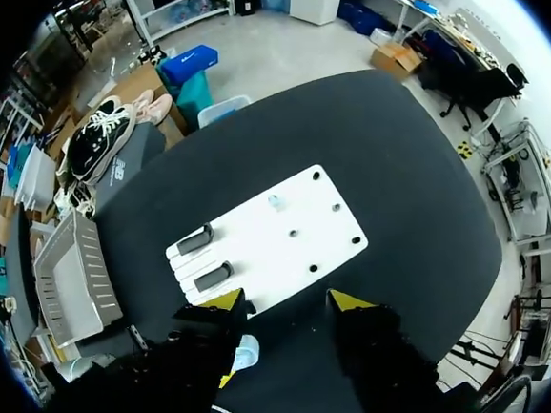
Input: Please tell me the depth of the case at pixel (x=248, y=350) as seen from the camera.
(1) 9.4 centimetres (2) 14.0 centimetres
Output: (2) 14.0 centimetres
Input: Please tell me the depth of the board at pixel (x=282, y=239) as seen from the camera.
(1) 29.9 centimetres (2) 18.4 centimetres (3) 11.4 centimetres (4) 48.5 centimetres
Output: (1) 29.9 centimetres
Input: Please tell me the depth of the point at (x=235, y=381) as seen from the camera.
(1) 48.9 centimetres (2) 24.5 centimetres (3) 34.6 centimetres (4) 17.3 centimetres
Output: (2) 24.5 centimetres
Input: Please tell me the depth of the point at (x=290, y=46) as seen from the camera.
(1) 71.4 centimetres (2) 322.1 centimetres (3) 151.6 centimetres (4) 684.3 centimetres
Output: (3) 151.6 centimetres
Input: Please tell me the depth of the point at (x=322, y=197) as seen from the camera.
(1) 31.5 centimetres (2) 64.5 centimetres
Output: (1) 31.5 centimetres
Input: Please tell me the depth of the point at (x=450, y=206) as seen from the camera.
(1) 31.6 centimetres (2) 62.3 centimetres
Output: (1) 31.6 centimetres
